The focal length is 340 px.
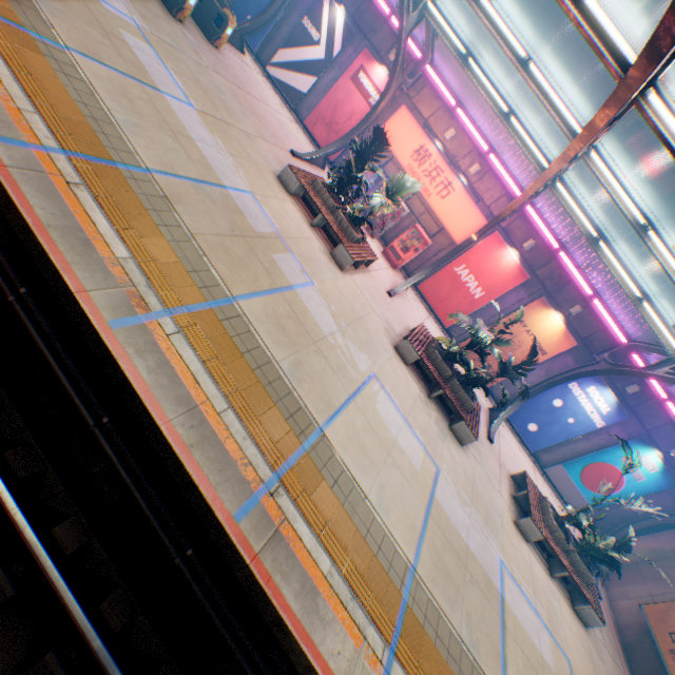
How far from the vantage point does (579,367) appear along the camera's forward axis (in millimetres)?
14203

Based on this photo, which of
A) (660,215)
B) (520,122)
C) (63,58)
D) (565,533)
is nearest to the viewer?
(63,58)

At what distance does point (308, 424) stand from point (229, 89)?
43.1ft

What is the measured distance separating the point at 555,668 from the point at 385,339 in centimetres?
916

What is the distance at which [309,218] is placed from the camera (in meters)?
11.7

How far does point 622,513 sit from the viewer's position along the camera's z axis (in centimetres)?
1592

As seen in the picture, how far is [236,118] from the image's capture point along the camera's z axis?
11578 mm

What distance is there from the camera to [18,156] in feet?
15.3

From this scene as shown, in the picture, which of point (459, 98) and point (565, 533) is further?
point (459, 98)

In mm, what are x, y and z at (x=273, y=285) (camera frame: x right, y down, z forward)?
(-1462, -1196, 7734)

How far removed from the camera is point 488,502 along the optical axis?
10312 millimetres

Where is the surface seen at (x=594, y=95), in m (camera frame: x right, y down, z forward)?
(21.45, -20.22, 28.19)

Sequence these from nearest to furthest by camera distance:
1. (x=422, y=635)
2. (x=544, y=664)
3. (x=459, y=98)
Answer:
(x=422, y=635)
(x=544, y=664)
(x=459, y=98)

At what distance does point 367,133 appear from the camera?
54.5 feet

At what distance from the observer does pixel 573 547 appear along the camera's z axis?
11227mm

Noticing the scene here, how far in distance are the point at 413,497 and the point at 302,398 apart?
350 centimetres

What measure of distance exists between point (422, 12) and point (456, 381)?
1226 cm

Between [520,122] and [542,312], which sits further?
[542,312]

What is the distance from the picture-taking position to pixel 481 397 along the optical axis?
16.3 meters

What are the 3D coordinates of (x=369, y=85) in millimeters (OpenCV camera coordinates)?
(1519, -11878, 15938)

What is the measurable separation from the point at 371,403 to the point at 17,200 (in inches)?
281

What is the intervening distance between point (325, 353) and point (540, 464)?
1510cm

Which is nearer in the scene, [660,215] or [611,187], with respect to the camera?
[611,187]
